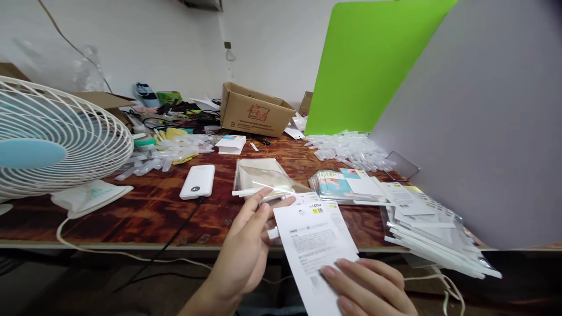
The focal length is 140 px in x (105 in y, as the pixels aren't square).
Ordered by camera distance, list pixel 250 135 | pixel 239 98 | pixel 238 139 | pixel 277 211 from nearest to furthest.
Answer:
1. pixel 277 211
2. pixel 239 98
3. pixel 238 139
4. pixel 250 135

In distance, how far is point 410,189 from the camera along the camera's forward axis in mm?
469

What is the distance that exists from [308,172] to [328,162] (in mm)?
130

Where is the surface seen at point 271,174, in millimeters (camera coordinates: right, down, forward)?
(-17, 43, 303)

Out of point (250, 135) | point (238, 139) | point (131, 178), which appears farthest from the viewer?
point (250, 135)

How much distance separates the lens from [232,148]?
22.46 inches

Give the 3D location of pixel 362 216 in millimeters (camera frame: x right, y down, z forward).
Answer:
(212, 192, 352)

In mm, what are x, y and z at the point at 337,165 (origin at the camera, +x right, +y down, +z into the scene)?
(235, 34, 557)

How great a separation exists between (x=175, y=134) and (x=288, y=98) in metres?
1.631

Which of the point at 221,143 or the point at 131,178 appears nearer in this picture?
the point at 131,178

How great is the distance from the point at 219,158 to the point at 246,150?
132 millimetres

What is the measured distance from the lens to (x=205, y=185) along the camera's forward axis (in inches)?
14.54

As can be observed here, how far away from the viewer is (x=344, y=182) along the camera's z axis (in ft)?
1.337

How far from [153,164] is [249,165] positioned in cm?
31.8

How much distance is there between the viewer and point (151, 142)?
51.2 cm

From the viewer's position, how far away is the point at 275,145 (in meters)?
0.663

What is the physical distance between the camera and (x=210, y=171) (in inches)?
16.84

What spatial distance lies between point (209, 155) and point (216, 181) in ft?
0.605

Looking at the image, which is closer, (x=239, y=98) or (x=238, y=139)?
(x=239, y=98)

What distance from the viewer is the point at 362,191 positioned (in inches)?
14.99

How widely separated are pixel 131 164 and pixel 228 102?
43.9 centimetres

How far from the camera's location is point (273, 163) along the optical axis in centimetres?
47.0
